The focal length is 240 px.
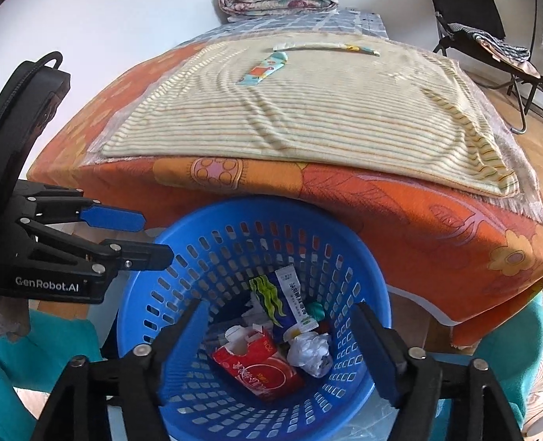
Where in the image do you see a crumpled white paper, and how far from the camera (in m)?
[310,352], 0.251 m

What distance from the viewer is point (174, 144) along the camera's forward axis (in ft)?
0.718

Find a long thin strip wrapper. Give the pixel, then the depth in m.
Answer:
[326, 46], 0.318 m

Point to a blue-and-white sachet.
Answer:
(295,299)

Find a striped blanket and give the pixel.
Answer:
[314,109]

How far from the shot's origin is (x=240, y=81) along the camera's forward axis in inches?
10.85

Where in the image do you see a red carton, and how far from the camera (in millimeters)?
[259, 369], 257 millimeters

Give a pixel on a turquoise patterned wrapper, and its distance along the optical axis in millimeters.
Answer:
(264, 67), 285 millimeters

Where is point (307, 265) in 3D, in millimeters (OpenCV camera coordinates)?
(42, 53, 278)

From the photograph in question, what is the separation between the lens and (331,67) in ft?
0.902

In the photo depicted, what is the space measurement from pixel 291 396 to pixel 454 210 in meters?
0.288

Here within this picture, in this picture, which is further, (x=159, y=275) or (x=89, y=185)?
(x=89, y=185)

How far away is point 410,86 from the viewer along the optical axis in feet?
0.776

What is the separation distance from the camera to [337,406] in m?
0.127

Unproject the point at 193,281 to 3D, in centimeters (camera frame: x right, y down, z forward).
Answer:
(-9.2, 7.0, 26.7)

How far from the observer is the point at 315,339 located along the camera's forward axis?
26.5cm

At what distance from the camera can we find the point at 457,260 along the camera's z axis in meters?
0.164

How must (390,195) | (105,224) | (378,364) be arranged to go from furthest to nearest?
(390,195)
(105,224)
(378,364)

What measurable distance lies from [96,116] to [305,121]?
0.480 meters

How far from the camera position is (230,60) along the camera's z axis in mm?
345

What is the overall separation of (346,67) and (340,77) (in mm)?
45

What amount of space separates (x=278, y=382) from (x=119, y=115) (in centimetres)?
45.2
